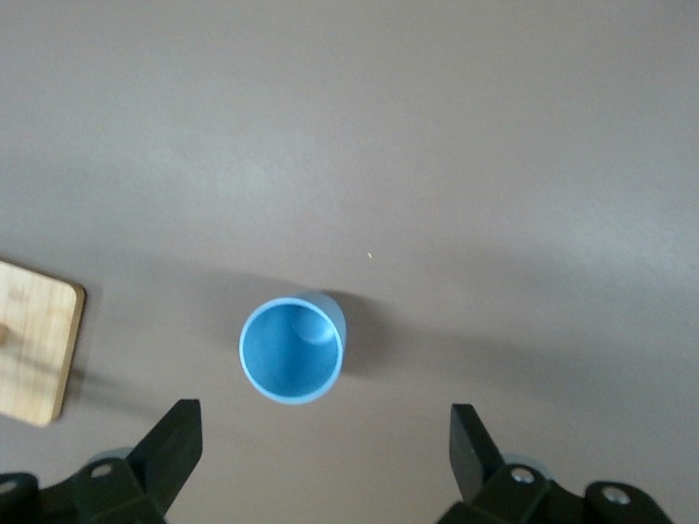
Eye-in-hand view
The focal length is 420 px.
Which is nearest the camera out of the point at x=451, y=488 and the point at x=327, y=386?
The point at x=327, y=386
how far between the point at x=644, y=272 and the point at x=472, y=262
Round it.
About 0.15 metres
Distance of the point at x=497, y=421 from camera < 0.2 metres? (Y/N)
N
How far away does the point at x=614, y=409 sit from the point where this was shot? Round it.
About 0.39 metres
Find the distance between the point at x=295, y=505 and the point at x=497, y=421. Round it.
About 0.22 metres
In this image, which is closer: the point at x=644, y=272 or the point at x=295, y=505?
The point at x=644, y=272
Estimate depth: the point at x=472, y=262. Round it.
About 0.39 metres
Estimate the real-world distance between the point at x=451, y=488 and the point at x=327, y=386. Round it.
About 0.20 metres
